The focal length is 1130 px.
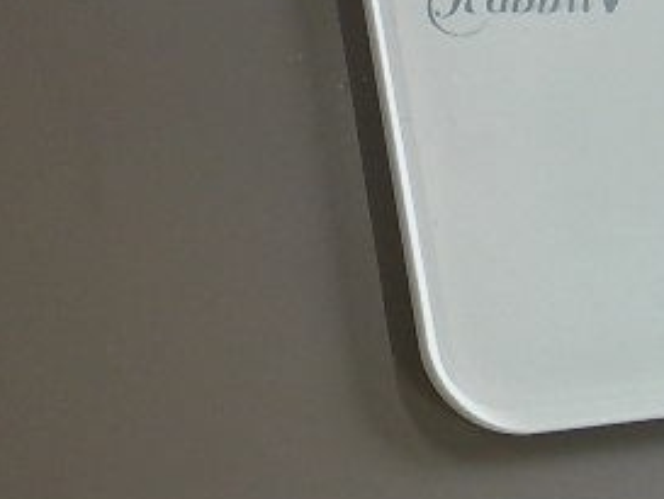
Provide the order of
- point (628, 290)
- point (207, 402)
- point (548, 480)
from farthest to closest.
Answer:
point (628, 290), point (548, 480), point (207, 402)

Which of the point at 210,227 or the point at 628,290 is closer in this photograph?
the point at 210,227

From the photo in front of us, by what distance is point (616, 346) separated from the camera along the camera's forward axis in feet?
1.397

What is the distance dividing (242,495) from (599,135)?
20.2cm

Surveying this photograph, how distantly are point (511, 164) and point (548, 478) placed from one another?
0.119 meters

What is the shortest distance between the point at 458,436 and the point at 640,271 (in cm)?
10.2

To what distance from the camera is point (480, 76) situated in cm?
44.5

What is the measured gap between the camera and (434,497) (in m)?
0.391

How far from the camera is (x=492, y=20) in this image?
45.4 centimetres

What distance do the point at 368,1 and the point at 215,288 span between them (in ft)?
0.418

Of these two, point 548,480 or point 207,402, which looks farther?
point 548,480

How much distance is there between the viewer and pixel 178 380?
37.9 cm

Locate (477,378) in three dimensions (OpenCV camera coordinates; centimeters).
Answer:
(5.2, 4.6, 40.6)

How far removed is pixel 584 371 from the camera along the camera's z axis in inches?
16.50

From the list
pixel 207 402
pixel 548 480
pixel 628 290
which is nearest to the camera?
pixel 207 402

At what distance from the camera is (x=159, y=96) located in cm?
40.7

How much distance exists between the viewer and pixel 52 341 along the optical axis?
0.371 meters

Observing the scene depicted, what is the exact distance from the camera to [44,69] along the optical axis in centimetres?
39.8

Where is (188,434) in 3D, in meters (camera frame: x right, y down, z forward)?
(-0.048, 0.062, 0.374)

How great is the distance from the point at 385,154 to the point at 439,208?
28 millimetres

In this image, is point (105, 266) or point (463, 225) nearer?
point (105, 266)

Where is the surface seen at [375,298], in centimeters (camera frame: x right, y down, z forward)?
(1.6, 1.8, 40.6)

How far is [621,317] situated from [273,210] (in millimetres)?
138
